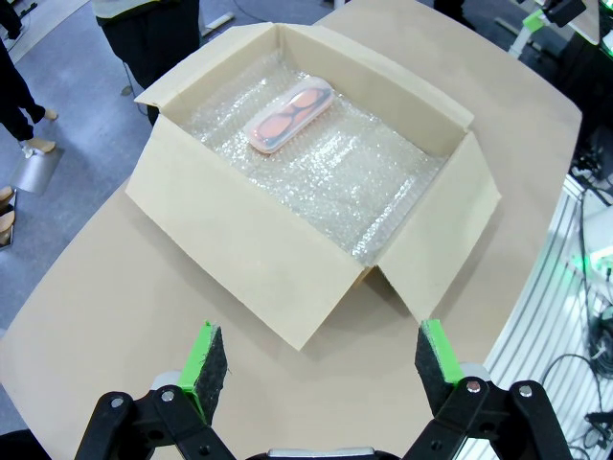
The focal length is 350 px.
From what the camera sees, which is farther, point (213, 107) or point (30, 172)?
point (30, 172)

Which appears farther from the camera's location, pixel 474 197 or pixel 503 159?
pixel 503 159

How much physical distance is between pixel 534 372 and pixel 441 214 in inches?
17.43

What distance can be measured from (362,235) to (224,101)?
1.008 feet

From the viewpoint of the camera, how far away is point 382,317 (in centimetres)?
44.4

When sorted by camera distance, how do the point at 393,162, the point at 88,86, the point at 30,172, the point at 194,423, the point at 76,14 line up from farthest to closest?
the point at 76,14 → the point at 88,86 → the point at 30,172 → the point at 393,162 → the point at 194,423

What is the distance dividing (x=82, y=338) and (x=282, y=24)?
1.928 feet

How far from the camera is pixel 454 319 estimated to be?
444 mm

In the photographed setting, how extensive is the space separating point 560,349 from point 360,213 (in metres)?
0.539

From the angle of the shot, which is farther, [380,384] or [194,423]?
[380,384]

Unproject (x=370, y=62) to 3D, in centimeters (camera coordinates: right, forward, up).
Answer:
(9.9, 48.7, 26.7)

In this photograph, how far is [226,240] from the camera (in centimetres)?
41.3

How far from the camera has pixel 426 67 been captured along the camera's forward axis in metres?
0.609

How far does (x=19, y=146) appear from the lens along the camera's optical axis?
60.65 inches

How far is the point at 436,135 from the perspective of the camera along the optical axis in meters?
0.489

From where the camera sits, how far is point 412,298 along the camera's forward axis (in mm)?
391

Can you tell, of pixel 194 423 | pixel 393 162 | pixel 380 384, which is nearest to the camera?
pixel 194 423

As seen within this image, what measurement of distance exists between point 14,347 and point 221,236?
41.2 centimetres

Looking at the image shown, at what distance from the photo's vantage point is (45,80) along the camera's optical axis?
1748mm

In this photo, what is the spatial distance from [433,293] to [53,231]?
169.3cm

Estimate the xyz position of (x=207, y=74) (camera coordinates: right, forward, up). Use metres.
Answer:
(-0.151, 0.478, 0.246)

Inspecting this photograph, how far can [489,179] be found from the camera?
45.6cm

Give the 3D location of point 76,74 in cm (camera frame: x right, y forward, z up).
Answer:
(-151.6, 175.5, 106.0)
